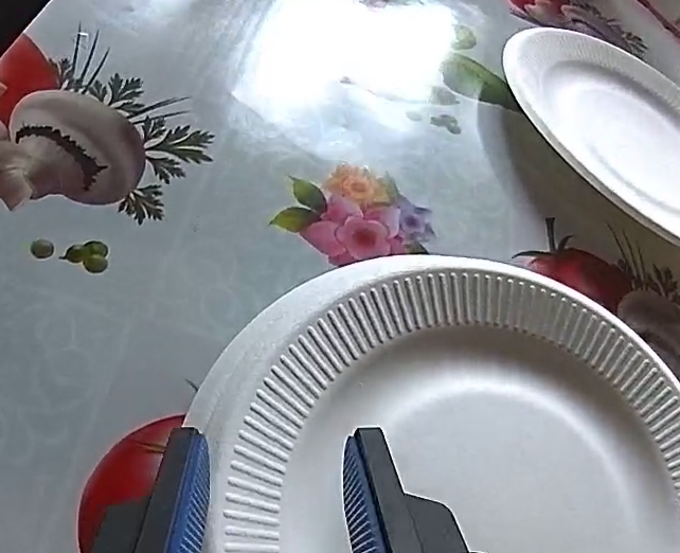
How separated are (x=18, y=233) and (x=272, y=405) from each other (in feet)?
0.330

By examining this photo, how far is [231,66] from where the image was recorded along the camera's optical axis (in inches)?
10.36

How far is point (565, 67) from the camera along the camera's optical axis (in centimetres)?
33.4

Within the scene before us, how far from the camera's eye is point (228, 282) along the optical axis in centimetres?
20.4

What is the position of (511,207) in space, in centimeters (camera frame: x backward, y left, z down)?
(-26.3, -7.1, -2.9)

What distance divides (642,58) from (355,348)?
346mm

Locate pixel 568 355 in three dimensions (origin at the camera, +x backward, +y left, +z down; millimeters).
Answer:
(-207, -77, 26)

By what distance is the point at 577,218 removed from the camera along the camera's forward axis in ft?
0.898

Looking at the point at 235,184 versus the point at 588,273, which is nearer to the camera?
the point at 235,184

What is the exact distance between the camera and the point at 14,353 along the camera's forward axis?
16.8 centimetres

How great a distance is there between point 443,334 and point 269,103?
0.396ft

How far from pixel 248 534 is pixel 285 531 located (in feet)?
0.040

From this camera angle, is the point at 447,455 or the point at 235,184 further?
the point at 235,184

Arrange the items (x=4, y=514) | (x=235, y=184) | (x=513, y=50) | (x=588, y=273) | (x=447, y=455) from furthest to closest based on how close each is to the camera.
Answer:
(x=513, y=50)
(x=588, y=273)
(x=235, y=184)
(x=447, y=455)
(x=4, y=514)

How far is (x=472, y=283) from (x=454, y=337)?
0.060ft

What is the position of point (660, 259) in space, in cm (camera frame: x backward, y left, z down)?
(-27.8, -15.0, -0.8)

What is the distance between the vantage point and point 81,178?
20.9cm

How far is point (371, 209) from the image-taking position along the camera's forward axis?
23.9 cm

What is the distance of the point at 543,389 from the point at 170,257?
129 millimetres

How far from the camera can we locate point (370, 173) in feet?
0.819

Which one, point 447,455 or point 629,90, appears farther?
point 629,90

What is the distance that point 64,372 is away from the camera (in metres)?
0.170

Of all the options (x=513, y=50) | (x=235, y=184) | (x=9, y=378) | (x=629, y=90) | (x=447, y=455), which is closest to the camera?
(x=9, y=378)
